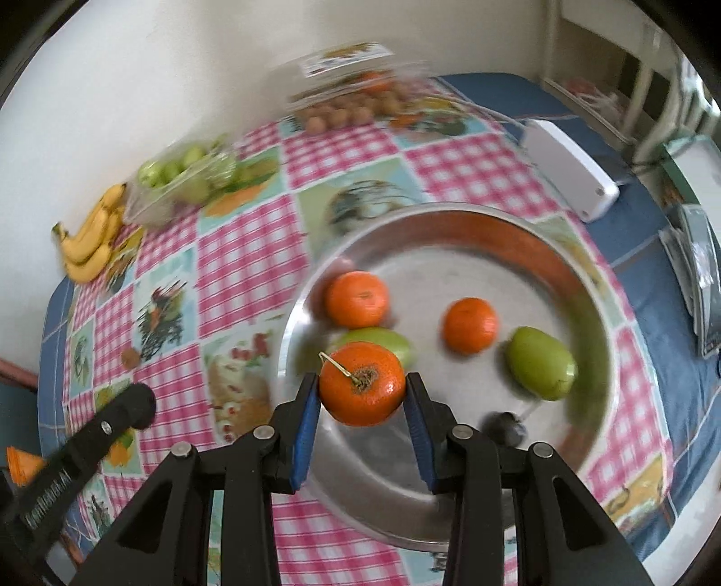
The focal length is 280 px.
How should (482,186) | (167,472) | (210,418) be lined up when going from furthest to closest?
(482,186) > (210,418) > (167,472)

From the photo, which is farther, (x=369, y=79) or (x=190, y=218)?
(x=190, y=218)

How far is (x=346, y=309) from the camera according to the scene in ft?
0.567

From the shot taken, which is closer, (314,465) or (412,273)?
(314,465)

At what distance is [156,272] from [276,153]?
215mm

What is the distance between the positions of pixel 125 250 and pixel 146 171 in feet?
0.446

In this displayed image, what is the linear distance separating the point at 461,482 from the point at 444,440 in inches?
0.56

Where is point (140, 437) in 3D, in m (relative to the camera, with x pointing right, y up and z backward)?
(-0.234, -0.137, -0.204)

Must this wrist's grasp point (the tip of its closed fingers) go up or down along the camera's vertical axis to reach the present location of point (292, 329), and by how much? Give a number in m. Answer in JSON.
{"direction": "up", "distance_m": 0.023}

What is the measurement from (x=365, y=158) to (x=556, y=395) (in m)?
0.270

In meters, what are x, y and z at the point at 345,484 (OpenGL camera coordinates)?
(-0.008, -0.109, -0.147)

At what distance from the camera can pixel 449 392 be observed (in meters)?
0.173

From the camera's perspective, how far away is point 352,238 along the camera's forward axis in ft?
0.620

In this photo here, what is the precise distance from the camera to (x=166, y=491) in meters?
0.048

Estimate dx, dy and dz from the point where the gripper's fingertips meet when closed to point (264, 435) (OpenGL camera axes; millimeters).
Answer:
(-30, -2, 55)

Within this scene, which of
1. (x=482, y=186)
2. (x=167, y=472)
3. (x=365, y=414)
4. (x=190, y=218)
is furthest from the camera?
(x=190, y=218)

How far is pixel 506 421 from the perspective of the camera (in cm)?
14.0

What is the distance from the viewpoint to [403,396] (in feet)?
0.356

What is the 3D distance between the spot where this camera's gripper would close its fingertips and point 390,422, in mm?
62

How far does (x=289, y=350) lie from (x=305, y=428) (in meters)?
0.096

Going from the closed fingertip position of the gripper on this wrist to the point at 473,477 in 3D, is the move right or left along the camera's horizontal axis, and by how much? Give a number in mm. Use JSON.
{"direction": "right", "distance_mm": 28}

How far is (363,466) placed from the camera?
0.162m

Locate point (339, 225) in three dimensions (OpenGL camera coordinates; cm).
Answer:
(-1.7, 7.4, -23.6)

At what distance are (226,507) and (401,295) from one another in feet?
0.579

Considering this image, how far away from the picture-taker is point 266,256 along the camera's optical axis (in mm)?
240

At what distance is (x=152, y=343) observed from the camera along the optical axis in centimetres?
23.9

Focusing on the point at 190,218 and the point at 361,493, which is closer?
the point at 361,493
